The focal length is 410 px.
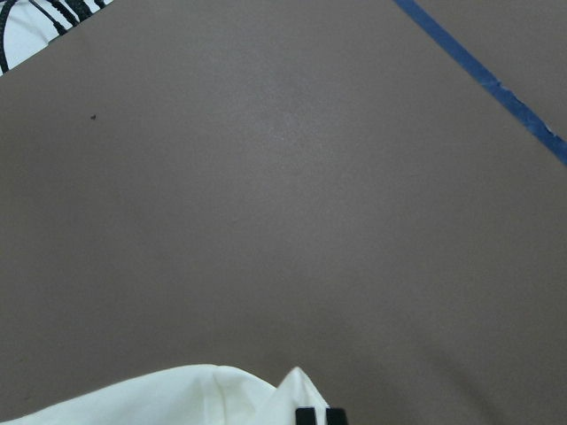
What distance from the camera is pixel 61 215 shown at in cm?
26.2

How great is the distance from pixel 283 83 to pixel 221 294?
5.58 inches

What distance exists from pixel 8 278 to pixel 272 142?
185 mm

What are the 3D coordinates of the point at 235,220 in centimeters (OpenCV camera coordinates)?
(-3.0, 0.5, 24.6)

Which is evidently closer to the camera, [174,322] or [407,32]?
[174,322]

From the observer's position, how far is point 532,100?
244 millimetres

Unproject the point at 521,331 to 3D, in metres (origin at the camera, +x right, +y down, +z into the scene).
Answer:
(0.120, 0.061, 0.207)

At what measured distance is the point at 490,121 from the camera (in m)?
0.24

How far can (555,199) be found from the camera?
0.23 metres

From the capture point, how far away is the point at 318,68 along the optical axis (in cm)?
27.1

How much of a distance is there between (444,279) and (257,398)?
0.380ft

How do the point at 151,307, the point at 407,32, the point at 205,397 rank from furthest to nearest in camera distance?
the point at 407,32, the point at 151,307, the point at 205,397

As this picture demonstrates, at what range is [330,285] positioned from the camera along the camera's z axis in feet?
0.74

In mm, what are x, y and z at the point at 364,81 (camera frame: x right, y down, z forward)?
(51, -84, 263)

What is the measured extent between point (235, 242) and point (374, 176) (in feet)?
0.30

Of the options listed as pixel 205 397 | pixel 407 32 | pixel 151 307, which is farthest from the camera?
pixel 407 32

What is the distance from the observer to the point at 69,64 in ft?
0.98

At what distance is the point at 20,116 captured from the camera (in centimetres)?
29.1

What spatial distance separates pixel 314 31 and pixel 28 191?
22.0cm

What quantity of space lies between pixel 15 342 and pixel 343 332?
0.628 ft

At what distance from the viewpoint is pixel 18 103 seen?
0.966ft

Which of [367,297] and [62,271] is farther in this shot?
[62,271]

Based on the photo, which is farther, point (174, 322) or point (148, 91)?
point (148, 91)
